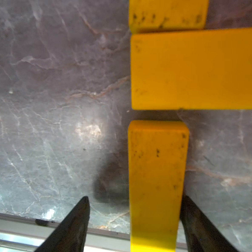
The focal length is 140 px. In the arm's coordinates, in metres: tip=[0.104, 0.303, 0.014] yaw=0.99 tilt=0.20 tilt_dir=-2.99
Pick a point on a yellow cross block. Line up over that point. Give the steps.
Yellow cross block: at (241, 68)
Where the gripper would land: (134, 206)
Offset right in the picture ≈ 0.044 m
Offset up in the picture ≈ 0.080 m
Picture right, in the arm's axes = (cos(yaw), sin(yaw)) = (cos(0.99), sin(0.99)) = (0.549, 0.836)
Picture up, in the arm's axes = (-sin(yaw), cos(yaw)) = (-0.836, 0.549)
Move = offset right × picture right + offset up × picture up = 0.044 × (0.549, 0.836) + 0.080 × (-0.836, 0.549) = (-0.043, 0.081) m
Target = tip + move = (0.104, 0.303) + (-0.043, 0.081) = (0.061, 0.384) m
Distance to move = √((-0.043)² + 0.081²) = 0.092 m
Already lined up (within 0.02 m)? 0.092 ≥ 0.02, so no
